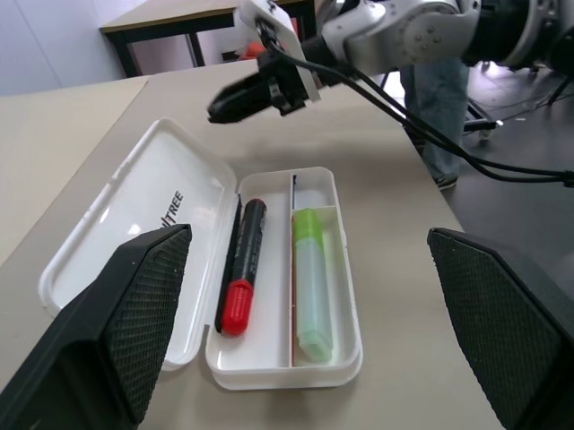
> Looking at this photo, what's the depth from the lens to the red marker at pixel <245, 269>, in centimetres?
about 23.4 cm
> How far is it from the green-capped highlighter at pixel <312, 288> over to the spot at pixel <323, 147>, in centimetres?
about 20.8 cm
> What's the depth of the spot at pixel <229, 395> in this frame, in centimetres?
about 19.3 cm
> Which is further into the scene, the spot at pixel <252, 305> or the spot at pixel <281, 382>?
the spot at pixel <252, 305>
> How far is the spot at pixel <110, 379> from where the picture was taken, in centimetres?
about 6.1 cm
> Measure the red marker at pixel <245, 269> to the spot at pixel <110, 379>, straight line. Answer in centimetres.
about 17.3 cm
